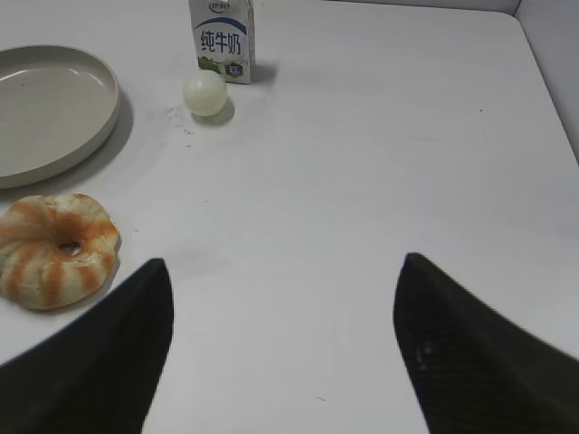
[request] What two moves in the plane at right angles to the fingers would put the TCP in line with the milk carton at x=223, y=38? Report lengths in centimetres. Roughly is fine. Positive means left and up.
[reply] +6, +4
[request] Depth reading at the milk carton? Report lengths in centimetres. Roughly is fine.
[reply] 46
